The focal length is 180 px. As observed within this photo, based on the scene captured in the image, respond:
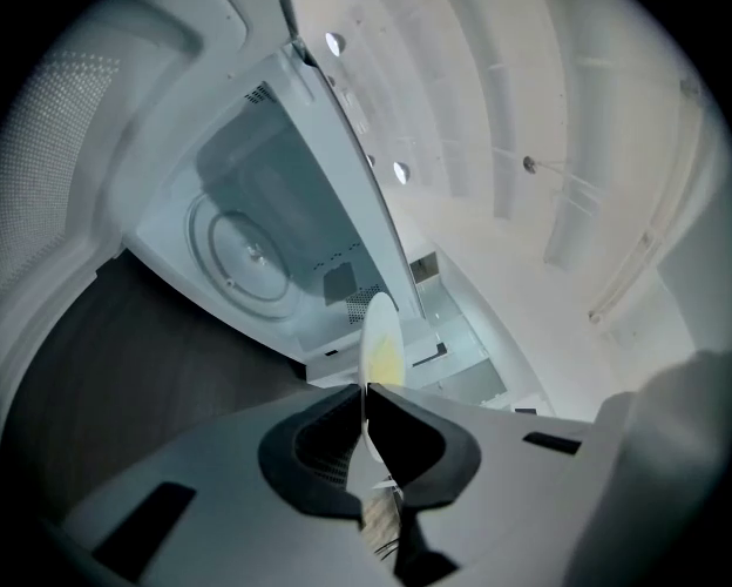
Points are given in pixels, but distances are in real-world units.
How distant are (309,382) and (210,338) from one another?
0.597 ft

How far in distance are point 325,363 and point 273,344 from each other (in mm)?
97

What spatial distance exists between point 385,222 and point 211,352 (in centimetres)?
24.8

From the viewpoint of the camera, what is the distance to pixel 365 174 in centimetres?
12.0

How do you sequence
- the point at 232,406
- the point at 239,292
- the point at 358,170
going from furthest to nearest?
the point at 239,292
the point at 232,406
the point at 358,170

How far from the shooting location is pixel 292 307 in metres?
0.291

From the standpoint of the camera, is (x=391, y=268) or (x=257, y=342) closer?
(x=391, y=268)

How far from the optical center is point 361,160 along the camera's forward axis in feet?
0.369

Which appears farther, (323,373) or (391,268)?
(323,373)

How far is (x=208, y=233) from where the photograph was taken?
187mm

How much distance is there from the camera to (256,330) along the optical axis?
0.741 feet

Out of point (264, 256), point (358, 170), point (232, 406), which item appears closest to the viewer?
point (358, 170)

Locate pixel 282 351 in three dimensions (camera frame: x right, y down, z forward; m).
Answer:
(-0.136, 0.094, 0.264)

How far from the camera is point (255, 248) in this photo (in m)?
0.263

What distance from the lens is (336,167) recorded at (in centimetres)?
11.3

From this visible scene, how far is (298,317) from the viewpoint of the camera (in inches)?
11.92

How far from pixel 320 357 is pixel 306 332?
0.169 ft

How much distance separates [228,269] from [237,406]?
176 millimetres

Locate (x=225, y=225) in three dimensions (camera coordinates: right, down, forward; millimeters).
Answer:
(-216, -105, 224)

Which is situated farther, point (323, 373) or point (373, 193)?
point (323, 373)

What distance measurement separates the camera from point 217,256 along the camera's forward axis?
19.1 cm

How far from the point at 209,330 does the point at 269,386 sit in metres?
0.115

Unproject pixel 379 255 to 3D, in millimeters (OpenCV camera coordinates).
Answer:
(14, -39, 178)
